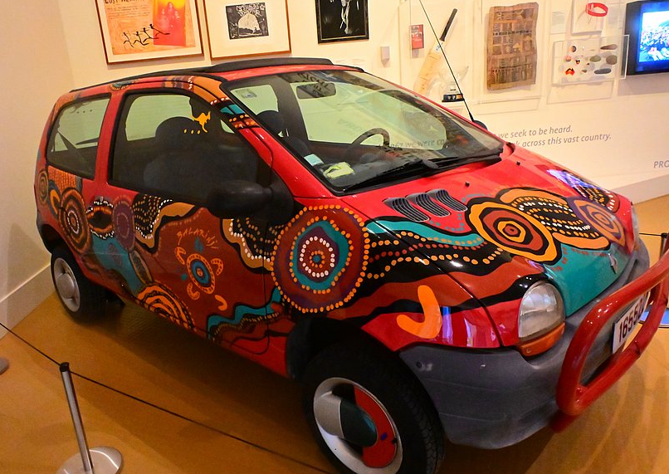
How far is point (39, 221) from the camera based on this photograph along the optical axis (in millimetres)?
2712

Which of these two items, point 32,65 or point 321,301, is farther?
point 32,65

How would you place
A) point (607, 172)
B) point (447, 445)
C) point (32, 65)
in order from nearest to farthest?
point (447, 445), point (32, 65), point (607, 172)

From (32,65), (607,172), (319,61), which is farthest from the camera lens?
(607,172)

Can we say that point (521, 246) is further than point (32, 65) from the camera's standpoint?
No

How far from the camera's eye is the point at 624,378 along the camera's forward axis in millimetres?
2087

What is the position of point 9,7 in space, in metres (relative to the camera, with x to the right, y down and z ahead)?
(-1.70, -1.20, 2.71)

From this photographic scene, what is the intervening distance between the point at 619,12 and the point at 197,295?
118 inches

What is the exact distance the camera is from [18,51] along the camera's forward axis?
9.43 feet

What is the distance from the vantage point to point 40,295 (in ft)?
10.3

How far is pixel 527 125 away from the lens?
3.50 m

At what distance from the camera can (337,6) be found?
3064mm

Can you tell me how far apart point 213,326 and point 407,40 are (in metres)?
2.25

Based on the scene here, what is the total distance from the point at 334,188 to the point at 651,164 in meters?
2.99

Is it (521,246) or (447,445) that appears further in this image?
(447,445)

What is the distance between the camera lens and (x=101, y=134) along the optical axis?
87.6 inches

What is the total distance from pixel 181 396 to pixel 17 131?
6.11 feet

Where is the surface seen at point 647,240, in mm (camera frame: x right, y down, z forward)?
(1783, 19, 3026)

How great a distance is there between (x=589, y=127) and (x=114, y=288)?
10.1ft

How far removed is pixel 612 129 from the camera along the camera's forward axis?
3508mm

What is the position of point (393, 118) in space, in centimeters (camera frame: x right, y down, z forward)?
(24, -48, 212)

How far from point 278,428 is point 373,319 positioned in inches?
31.4

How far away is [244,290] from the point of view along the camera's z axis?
1701 millimetres
